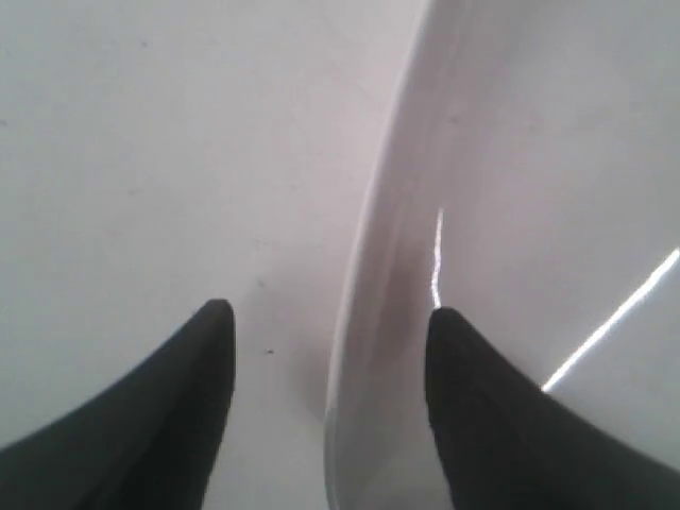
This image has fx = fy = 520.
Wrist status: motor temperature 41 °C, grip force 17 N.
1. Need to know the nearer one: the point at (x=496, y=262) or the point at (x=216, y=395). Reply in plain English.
Comparing the point at (x=496, y=262) with the point at (x=216, y=395), the nearer to the camera is the point at (x=216, y=395).
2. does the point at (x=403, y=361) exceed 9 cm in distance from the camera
yes
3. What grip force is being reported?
17 N
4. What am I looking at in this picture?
It's a close-up of two blurry dark gripper fingers in front of a pale, speckled surface and a smooth, shiny whitish object with a curved rim.
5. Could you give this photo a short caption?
A gripper's dark fingertips hover over the edge of a smooth, pale object.
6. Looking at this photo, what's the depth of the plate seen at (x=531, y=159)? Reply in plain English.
The range from the camera to the plate seen at (x=531, y=159) is 14.4 cm.
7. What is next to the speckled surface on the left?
A smooth, shiny pale object with a raised rim is to its right.
